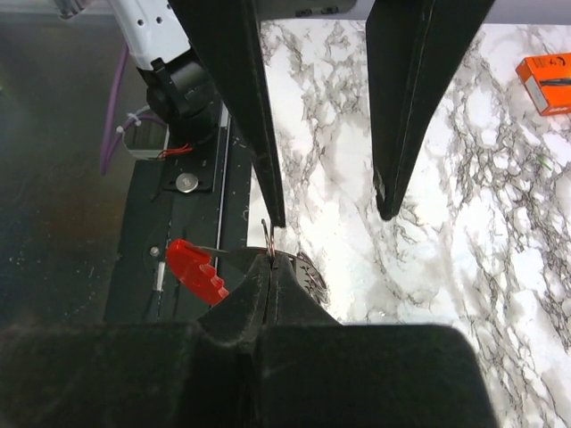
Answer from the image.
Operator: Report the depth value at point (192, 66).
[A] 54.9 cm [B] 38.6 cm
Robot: B
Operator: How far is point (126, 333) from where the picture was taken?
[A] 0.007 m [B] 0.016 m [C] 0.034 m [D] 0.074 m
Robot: C
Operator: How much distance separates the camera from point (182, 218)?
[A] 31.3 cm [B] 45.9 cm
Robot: B
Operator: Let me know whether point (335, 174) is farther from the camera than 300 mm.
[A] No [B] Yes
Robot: B
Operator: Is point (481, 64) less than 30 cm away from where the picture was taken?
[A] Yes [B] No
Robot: B
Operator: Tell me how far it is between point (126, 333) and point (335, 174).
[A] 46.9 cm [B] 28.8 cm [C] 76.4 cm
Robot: A
